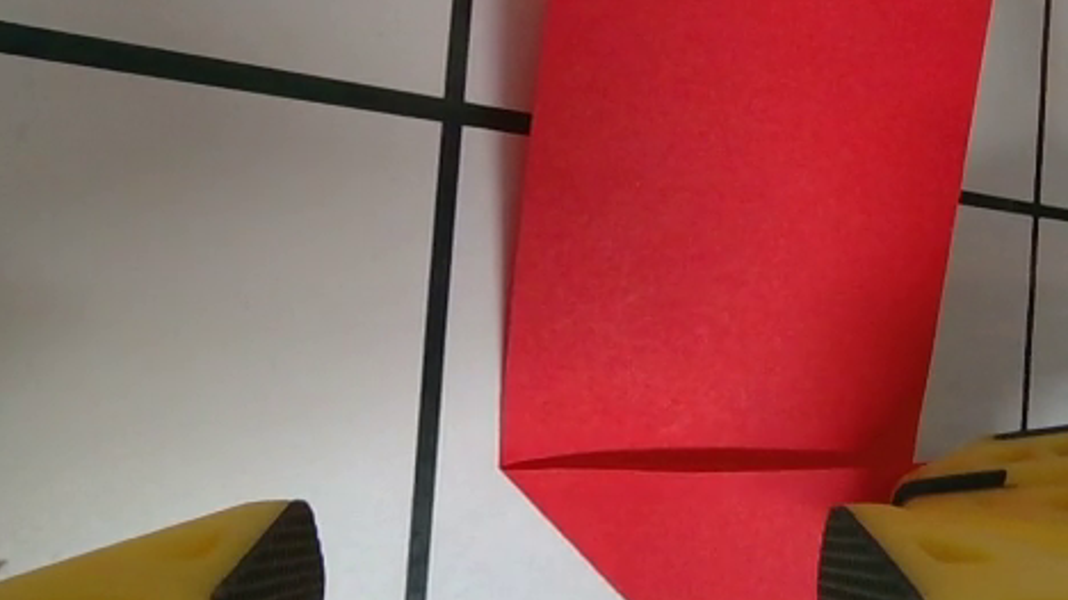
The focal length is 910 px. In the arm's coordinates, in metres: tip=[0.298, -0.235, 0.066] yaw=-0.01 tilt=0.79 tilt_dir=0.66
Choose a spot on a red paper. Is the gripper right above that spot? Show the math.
Red paper: at (751, 124)
Spot straight below the gripper: (336, 437)
Gap right in the picture ~ 0.071 m
Gap up in the picture ~ 0.051 m
Picture right, in the arm's axes = (cos(yaw), sin(yaw)) = (cos(-0.01), sin(-0.01)) = (1.000, -0.010)
Picture up, in the arm's axes = (-sin(yaw), cos(yaw)) = (0.010, 1.000)
Move = gap right * picture right + gap up * picture up = 0.071 * (1.000, -0.010) + 0.051 * (0.010, 1.000) = (0.072, 0.050) m
New position = tip + move = (0.298, -0.235) + (0.072, 0.050) = (0.370, -0.185) m
Length of the move = sqrt(0.072**2 + 0.050**2) = 0.088 m
Lined up (within 0.02 m)? 0.088 >= 0.02, so no
